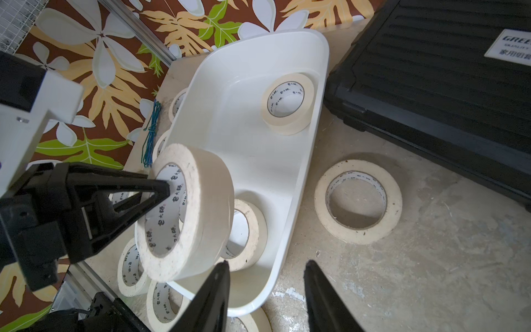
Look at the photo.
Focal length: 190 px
Along the hand's own axes, what displacement gets it to the black case at <415, 87>? Use centimetres. Return JSON. Use signs: + is left and down and forward.

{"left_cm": -19.8, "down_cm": -6.5, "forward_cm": 20.2}

distance gripper fingertips→the roll at <360, 170>? Use centimetres. Return JSON.

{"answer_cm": 24.0}

Along the gripper's forward direction, how far do the fingertips have left to the art tape at <177, 255>? Use centimetres. Return JSON.

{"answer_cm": 3.9}

